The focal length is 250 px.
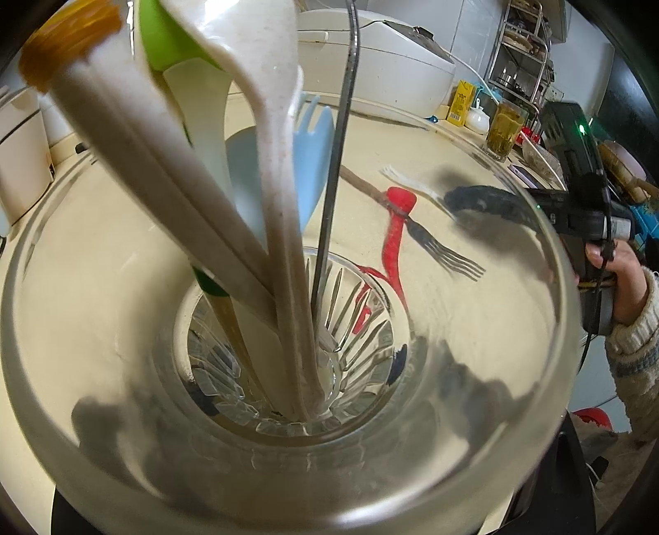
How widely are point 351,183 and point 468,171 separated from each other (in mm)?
216

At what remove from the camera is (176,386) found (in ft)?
0.345

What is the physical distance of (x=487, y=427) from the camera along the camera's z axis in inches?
4.20

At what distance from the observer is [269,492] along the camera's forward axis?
81 mm

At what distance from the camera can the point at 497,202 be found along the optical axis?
0.167m

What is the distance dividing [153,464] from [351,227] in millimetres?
201

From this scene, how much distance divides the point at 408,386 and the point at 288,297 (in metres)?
0.094

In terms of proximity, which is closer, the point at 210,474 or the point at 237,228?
the point at 237,228

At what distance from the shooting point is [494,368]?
5.17 inches

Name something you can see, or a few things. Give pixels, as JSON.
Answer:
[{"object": "glass stand white spoons", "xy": [264, 173]}, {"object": "green-handled utensil", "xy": [165, 45]}, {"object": "glass wall", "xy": [548, 313]}, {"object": "pale blue fork", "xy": [313, 136]}, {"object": "metal handle", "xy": [334, 194]}]

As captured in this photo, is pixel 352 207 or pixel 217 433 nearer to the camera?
pixel 217 433

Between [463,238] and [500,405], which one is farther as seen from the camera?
[463,238]

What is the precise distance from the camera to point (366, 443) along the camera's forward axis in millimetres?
101

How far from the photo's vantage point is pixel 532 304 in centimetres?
17.0

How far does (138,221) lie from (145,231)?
1.9 cm

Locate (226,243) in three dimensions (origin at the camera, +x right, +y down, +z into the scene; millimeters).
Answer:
(-21, -8, 51)

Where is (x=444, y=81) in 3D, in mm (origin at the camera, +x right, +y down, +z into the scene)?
(213, -350, 311)

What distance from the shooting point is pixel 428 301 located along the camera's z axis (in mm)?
157
